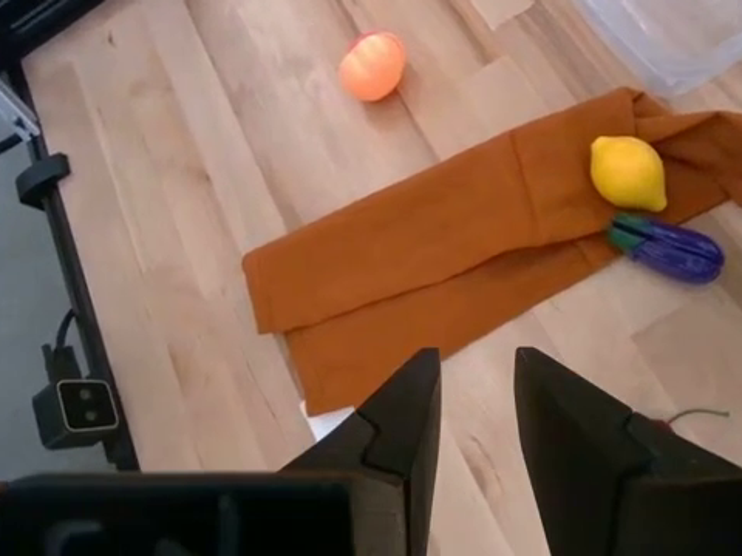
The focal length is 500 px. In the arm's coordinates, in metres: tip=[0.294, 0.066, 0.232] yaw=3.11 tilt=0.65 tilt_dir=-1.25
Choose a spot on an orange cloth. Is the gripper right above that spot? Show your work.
Orange cloth: at (411, 271)
Where the gripper would land: (544, 396)
Error right in the picture ≈ -0.093 m
Error up in the picture ≈ 0.093 m
Picture right, in the arm's axes = (cos(yaw), sin(yaw)) = (cos(3.11), sin(3.11)) = (-1.000, 0.032)
Picture up, in the arm's axes = (-sin(yaw), cos(yaw)) = (-0.032, -1.000)
Move = error right * picture right + error up * picture up = -0.093 * (-1.000, 0.032) + 0.093 * (-0.032, -1.000) = (0.090, -0.096) m
Goal = tip + move = (0.294, 0.066) + (0.090, -0.096) = (0.384, -0.030) m
Distance to move = sqrt(0.090^2 + (-0.096)^2) = 0.132 m
Lined up (within 0.02 m)? 0.132 >= 0.02, so no
